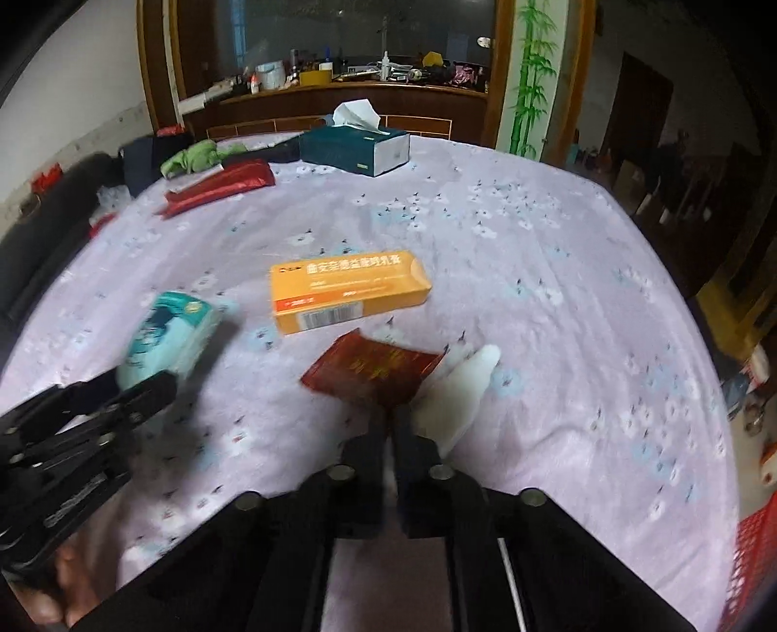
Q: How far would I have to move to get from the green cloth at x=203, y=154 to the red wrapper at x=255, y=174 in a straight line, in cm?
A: 18
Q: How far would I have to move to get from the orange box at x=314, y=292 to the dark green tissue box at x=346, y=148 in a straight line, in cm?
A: 27
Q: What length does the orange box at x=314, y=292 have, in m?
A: 0.10
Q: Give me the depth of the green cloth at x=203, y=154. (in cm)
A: 39
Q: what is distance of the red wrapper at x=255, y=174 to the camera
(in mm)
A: 342
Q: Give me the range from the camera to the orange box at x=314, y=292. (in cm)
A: 19
